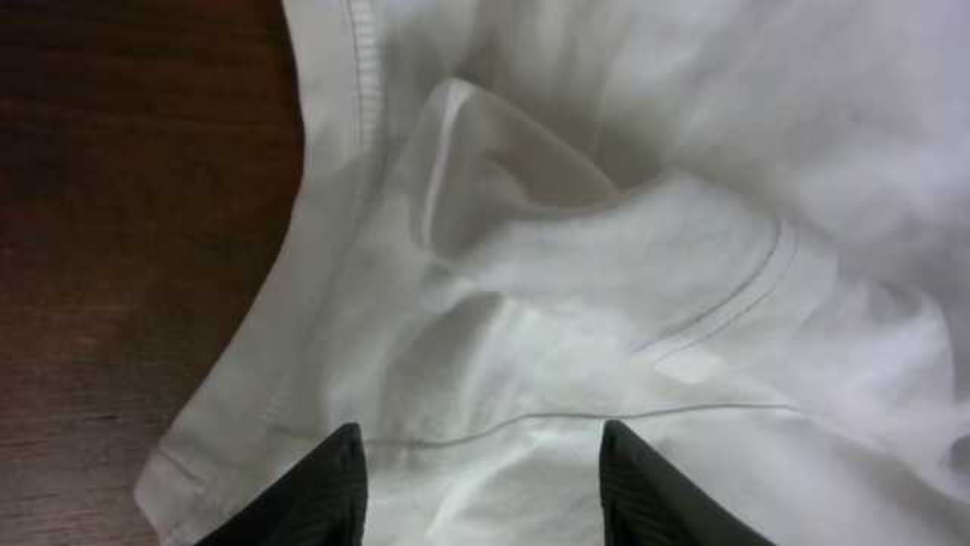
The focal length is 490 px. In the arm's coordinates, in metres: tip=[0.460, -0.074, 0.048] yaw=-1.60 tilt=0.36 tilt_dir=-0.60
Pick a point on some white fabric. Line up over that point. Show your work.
White fabric: pixel (517, 298)
Spot straight below the gripper: (451, 365)
Error right in the image ≈ 0.019 m
Error up in the image ≈ 0.020 m
Image right, in the arm's axes = (cos(yaw), sin(yaw)) = (cos(-1.60), sin(-1.60)) = (-0.029, -1.000)
Image up, in the arm's axes = (-sin(yaw), cos(yaw)) = (1.000, -0.029)
Move = error right * image right + error up * image up = 0.019 * (-0.029, -1.000) + 0.020 * (1.000, -0.029) = (0.019, -0.020) m
Goal = tip + move = (0.460, -0.074) + (0.019, -0.020) = (0.479, -0.094) m
Distance to move = sqrt(0.019^2 + (-0.020)^2) = 0.028 m
Lined up before moving (within 0.02 m)? 0.028 >= 0.02, so no
